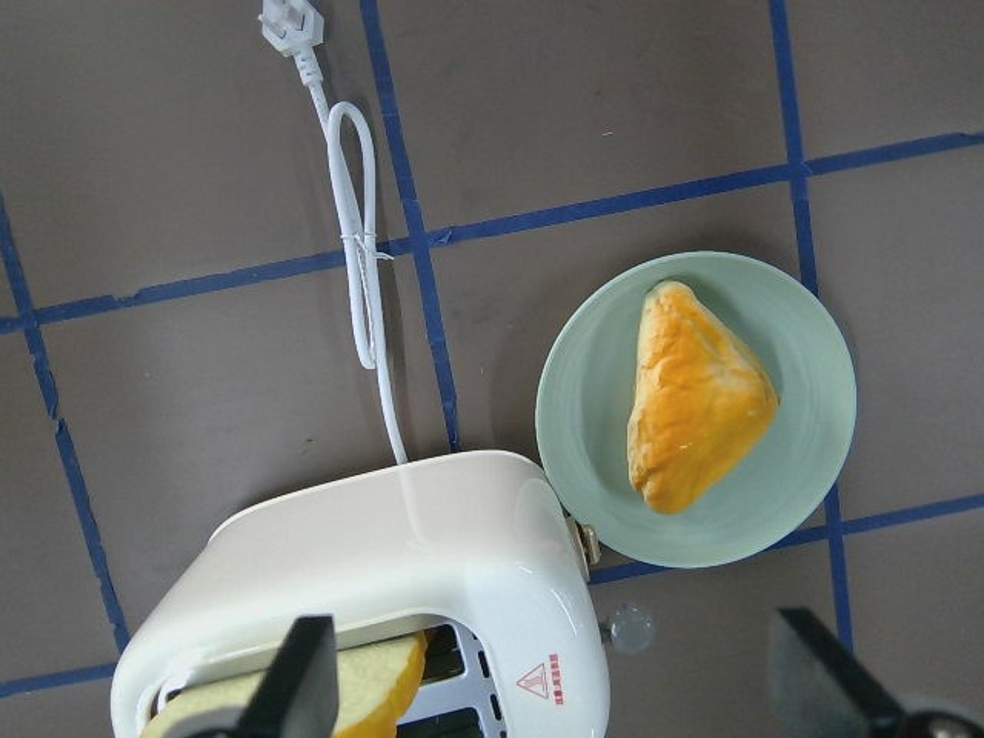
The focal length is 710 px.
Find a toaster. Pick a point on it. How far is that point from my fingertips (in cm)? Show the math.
Where the fingertips would meet: pixel (549, 631), depth ≈ 16.0 cm
Toaster: pixel (455, 546), depth ≈ 32.3 cm
Forward = object depth - fingertip depth = 32.3 - 16.0 = 16.3 cm
Right of the fingertips ≈ -3.1 cm
Down from the fingertips ≈ 2.3 cm
Total distance = √(forward² + right² + down²) = √(16.3² + (-3.1)² + 2.3²) = 16.8 cm
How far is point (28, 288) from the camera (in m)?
0.436
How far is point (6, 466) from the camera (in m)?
0.456
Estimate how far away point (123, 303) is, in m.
0.439
